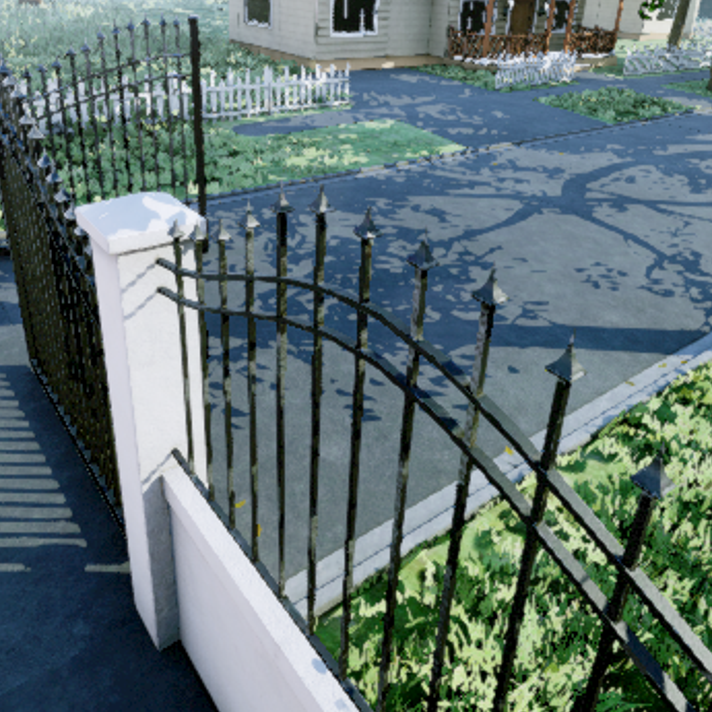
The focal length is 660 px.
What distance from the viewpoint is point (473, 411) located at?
4.85ft

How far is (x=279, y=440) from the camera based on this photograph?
235cm

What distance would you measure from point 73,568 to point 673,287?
737 cm

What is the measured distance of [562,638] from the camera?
4298 millimetres

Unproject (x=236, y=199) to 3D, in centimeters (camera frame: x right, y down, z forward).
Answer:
(-195, -260, 1050)

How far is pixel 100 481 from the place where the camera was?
193 inches

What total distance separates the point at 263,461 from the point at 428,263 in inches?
164

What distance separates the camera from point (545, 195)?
1131cm

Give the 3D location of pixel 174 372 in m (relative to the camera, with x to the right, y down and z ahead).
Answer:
(-0.86, 0.05, 3.20)

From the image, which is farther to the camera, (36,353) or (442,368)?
(36,353)

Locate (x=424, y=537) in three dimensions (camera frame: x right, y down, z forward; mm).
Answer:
(470, 1192, 4795)

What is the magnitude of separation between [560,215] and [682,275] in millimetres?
2342

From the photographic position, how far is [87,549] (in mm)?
4619

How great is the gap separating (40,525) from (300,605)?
1896mm

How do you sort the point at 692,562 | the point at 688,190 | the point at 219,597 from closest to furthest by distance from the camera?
the point at 219,597 → the point at 692,562 → the point at 688,190

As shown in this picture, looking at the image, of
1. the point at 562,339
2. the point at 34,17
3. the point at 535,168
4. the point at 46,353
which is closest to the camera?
the point at 46,353

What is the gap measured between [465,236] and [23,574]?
6.99 metres

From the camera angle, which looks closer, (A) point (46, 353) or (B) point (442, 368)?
(B) point (442, 368)

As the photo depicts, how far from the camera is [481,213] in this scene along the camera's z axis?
10363 mm

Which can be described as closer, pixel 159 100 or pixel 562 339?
pixel 562 339

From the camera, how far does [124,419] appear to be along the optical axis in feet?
10.9

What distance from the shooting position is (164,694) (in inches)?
153

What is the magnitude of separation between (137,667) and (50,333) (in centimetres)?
254
